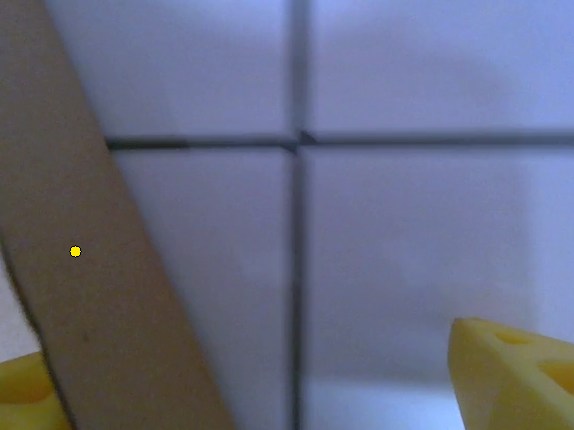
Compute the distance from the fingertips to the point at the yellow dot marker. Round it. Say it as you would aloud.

five centimetres

